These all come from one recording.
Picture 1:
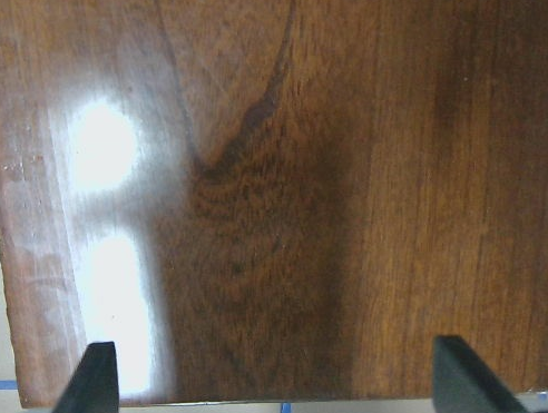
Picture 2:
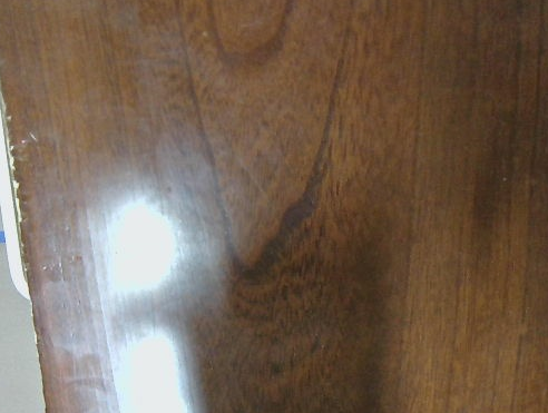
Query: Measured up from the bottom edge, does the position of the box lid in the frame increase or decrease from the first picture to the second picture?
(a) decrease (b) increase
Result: (a)
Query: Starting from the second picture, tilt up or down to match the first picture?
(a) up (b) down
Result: (b)
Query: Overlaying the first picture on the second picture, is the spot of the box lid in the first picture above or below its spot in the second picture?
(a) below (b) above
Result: (b)
